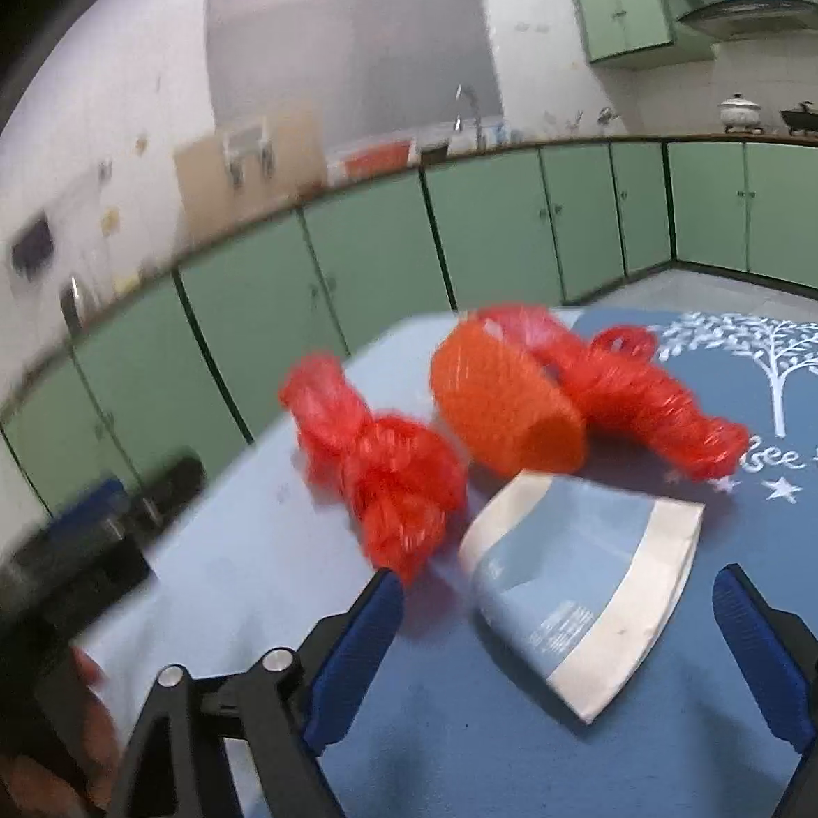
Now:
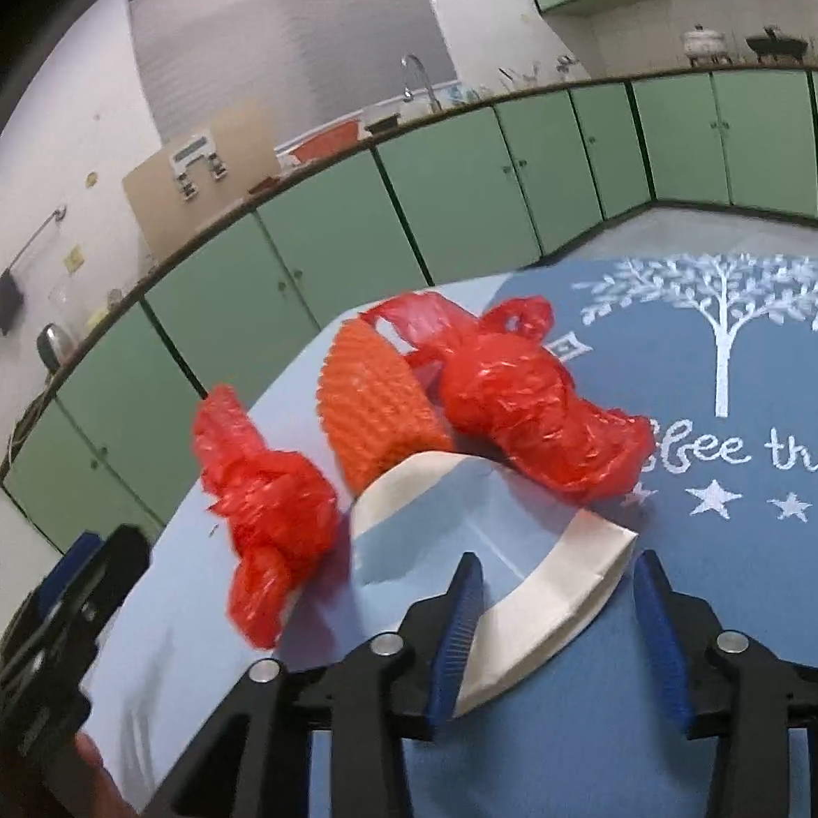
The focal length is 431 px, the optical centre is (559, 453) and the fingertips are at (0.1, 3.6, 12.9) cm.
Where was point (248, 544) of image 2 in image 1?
[387, 488]
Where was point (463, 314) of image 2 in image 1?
[568, 333]
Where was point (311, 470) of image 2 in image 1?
[443, 437]
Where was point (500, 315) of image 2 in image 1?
[610, 338]
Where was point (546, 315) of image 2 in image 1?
[650, 343]
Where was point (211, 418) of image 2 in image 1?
[315, 383]
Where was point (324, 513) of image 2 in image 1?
[453, 476]
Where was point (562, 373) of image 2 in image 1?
[683, 386]
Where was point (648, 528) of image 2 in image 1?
[735, 508]
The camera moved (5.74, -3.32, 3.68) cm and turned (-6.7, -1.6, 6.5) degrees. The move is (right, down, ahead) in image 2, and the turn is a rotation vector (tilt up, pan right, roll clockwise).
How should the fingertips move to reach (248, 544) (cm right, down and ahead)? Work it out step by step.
Match in image 1: (387, 488)
Lens distortion: too large to triangulate
Depth by eye ≈ 13.7 cm
Right of the camera ≈ -12.5 cm
Down from the camera ≈ 3.7 cm
From the fingertips = (right, down, depth) − fingertips = (-12.5, 3.7, 13.7) − (0.1, 3.6, 12.9) = (-12.6, 0.1, 0.8) cm
Between the fingers? no
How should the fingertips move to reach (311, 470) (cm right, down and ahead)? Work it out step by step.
Match in image 1: (443, 437)
Lens distortion: too large to triangulate
Depth by eye ≈ 16.9 cm
Right of the camera ≈ -11.1 cm
Down from the camera ≈ 0.8 cm
From the fingertips = (right, down, depth) − fingertips = (-11.1, 0.8, 16.9) − (0.1, 3.6, 12.9) = (-11.2, -2.8, 4.0) cm
Between the fingers? no
